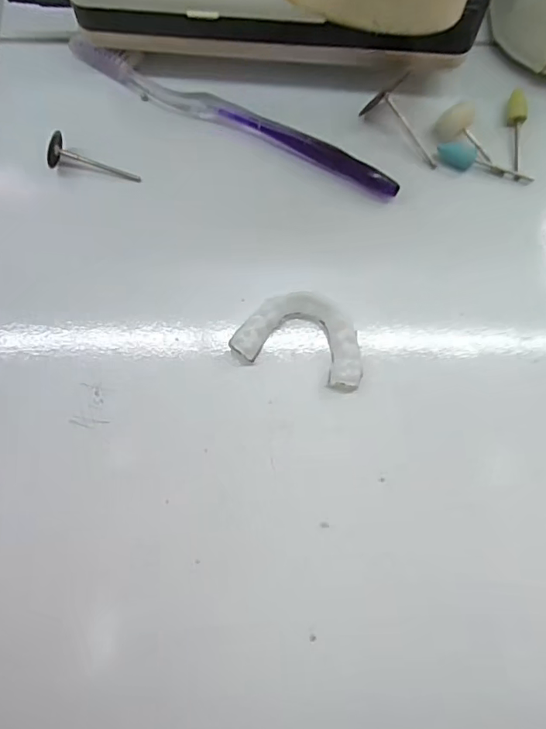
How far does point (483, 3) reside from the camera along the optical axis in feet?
0.741

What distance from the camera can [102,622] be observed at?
0.211 metres

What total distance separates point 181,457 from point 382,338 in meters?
0.109

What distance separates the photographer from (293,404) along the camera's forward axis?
0.237m

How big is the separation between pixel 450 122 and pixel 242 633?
0.261m

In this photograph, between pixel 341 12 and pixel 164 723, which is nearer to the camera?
pixel 341 12

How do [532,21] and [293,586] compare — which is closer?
[293,586]

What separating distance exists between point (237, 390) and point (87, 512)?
8.5cm

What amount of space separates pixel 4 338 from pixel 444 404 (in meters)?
0.212

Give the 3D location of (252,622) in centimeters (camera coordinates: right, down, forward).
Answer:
(-0.9, 10.8, 21.3)

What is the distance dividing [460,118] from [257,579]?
242mm

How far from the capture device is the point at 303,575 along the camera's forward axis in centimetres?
22.0

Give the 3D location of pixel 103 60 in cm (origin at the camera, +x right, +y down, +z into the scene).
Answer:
(-9.0, -16.1, 26.8)

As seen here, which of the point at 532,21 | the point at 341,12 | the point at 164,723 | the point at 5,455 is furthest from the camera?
the point at 532,21

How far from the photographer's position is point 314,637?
215 millimetres

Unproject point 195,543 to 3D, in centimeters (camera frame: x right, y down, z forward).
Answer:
(-3.4, 7.8, 22.2)

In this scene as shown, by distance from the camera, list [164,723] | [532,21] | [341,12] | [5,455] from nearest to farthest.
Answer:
[341,12] → [164,723] → [5,455] → [532,21]

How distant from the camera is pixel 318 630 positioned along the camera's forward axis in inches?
8.51

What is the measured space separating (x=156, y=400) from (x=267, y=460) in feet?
0.191

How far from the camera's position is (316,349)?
241mm

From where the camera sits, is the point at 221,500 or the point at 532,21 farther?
the point at 532,21

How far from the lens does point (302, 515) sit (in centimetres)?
22.5

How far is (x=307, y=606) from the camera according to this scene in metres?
0.218
